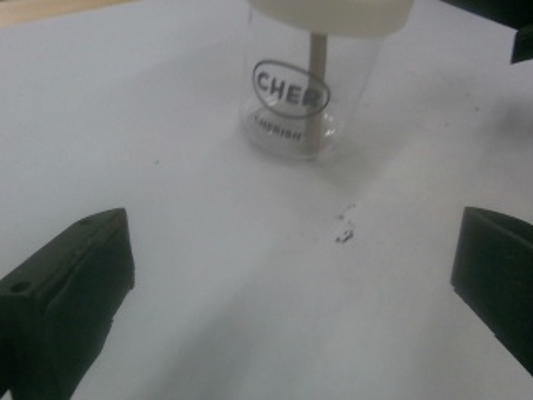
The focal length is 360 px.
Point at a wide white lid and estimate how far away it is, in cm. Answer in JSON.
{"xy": [323, 20], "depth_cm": 15.2}
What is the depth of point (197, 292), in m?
0.16
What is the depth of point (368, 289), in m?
0.17
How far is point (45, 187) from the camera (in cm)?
18.9
